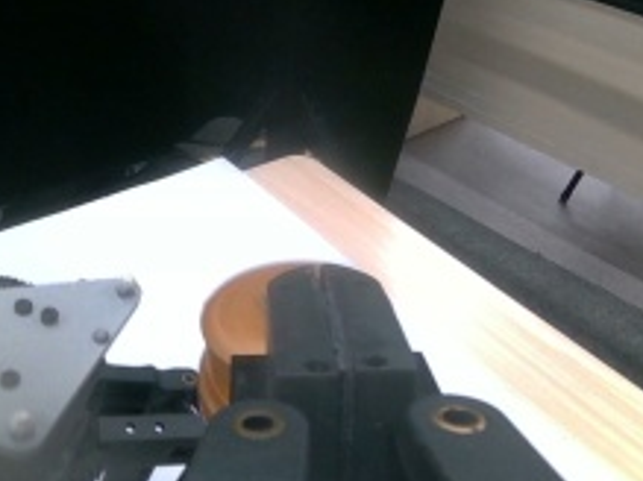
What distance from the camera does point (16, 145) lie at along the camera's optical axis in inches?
36.43

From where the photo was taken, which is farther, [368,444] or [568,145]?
[568,145]

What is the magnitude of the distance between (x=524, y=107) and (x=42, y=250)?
128.7cm

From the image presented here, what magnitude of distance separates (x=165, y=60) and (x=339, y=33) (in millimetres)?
406

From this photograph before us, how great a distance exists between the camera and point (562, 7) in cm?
139.2

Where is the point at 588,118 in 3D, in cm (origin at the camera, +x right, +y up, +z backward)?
(56.9, 25.9, -144.9)

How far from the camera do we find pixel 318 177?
0.65m

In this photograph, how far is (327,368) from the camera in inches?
3.21

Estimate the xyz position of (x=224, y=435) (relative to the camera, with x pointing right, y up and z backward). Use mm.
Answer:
(-10, -21, -67)

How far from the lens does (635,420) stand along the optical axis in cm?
44.9

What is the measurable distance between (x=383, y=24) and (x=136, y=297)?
1.30m

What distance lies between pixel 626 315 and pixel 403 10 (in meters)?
0.86

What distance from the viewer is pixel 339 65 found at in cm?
135.4

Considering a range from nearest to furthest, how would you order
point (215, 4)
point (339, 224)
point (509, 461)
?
point (509, 461) → point (339, 224) → point (215, 4)

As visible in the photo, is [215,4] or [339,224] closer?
[339,224]

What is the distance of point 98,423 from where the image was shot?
0.680 feet

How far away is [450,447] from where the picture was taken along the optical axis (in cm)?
6.5

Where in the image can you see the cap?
(233, 332)
